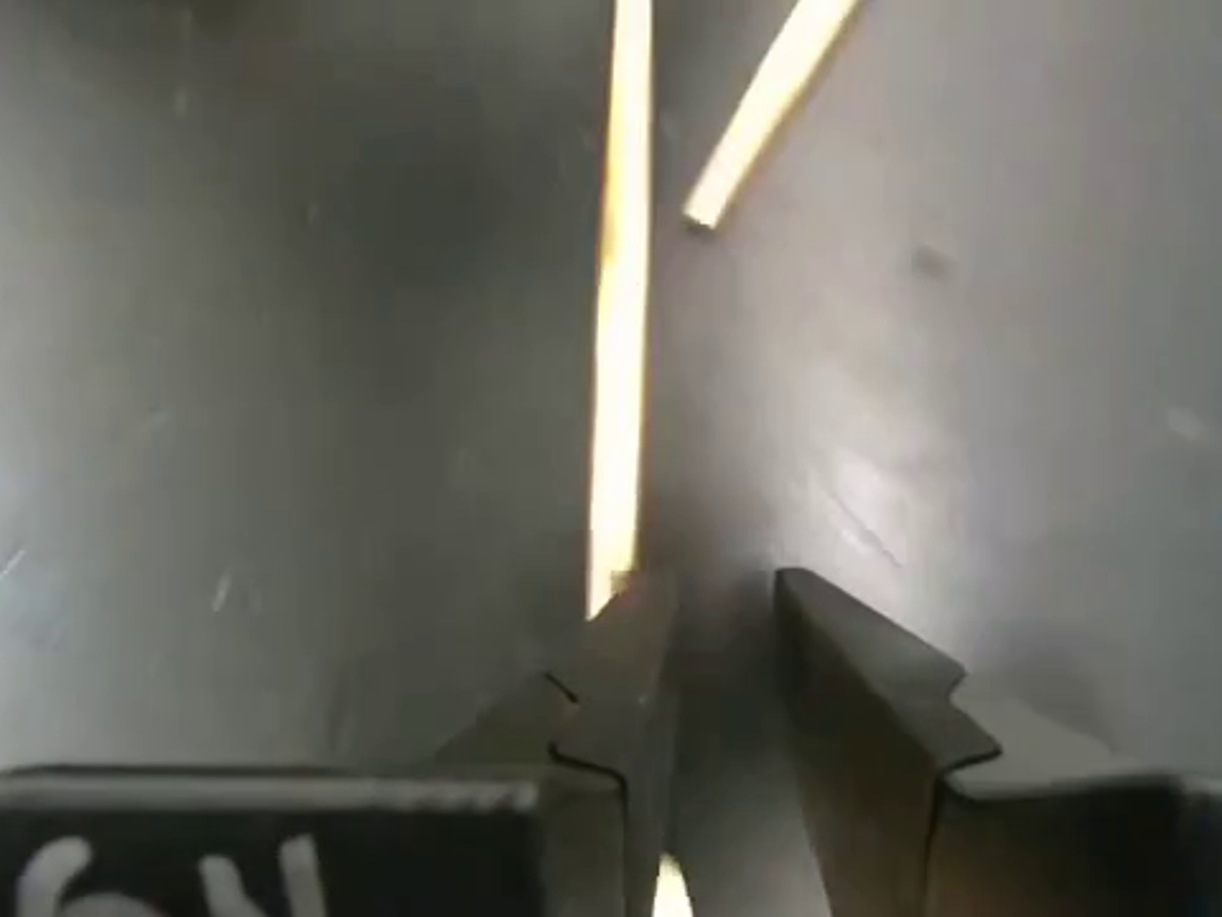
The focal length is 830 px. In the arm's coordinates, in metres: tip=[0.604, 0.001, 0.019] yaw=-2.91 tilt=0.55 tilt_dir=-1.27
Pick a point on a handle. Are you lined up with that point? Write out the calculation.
Handle: pixel (607, 551)
Where the gripper would land: (731, 600)
Error right in the image ≈ -0.016 m
Error up in the image ≈ 0.006 m
Image right, in the arm's axes = (cos(yaw), sin(yaw)) = (cos(-2.91), sin(-2.91)) = (-0.973, -0.230)
Image up, in the arm's axes = (-sin(yaw), cos(yaw)) = (0.230, -0.973)
Move = error right × image right + error up × image up = -0.016 × (-0.973, -0.230) + 0.006 × (0.230, -0.973) = (0.017, -0.002) m
Target = tip + move = (0.604, 0.001) + (0.017, -0.002) = (0.621, -0.001) m
Length of the move = √(0.017² + (-0.002)²) = 0.017 m
Lined up (within 0.02 m)? 0.017 < 0.02, so yes
